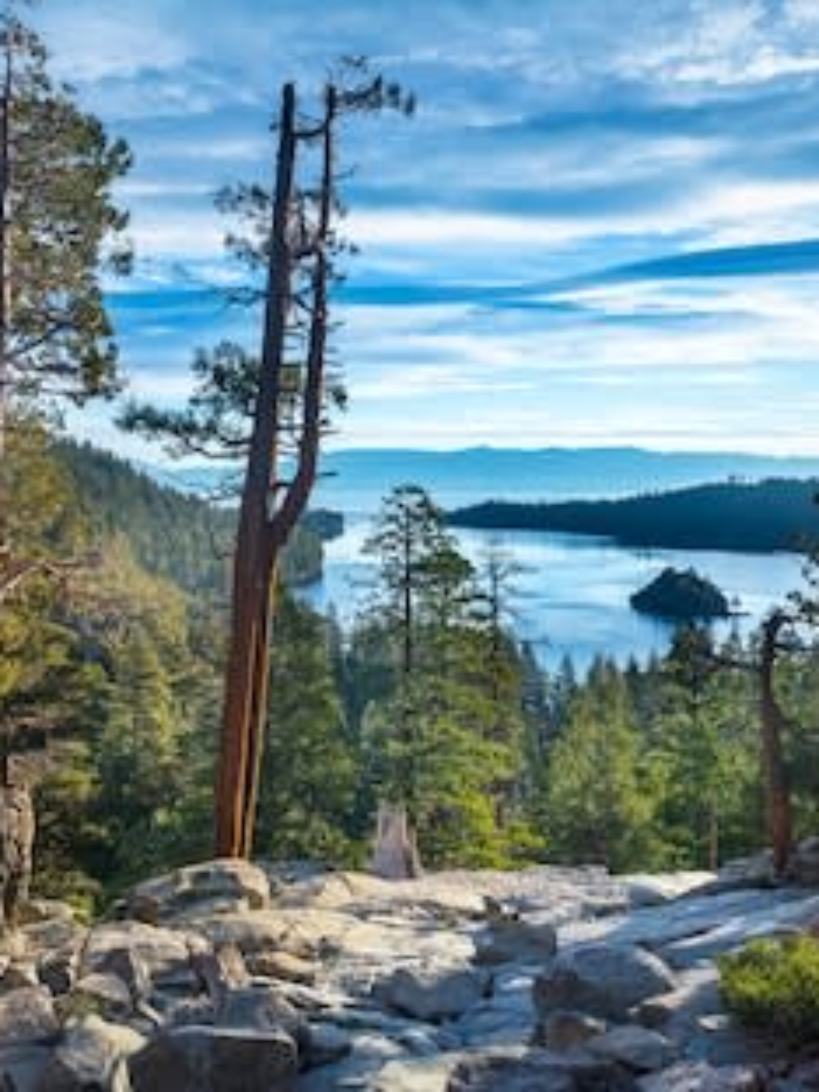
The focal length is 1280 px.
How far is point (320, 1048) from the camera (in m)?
7.551
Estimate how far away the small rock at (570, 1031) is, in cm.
744.5
